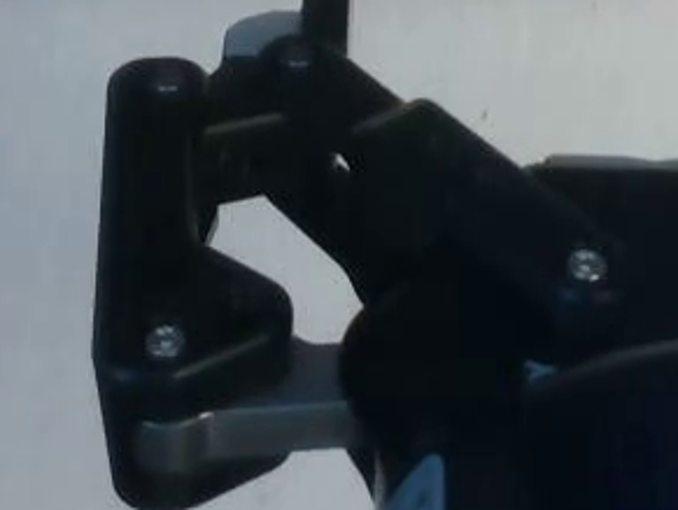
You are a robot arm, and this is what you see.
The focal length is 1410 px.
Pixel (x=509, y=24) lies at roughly 0.641 meters from the camera.
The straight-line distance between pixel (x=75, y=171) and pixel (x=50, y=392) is 0.128 meters.
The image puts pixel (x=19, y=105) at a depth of 0.664 meters.
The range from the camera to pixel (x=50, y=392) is 0.741 meters.
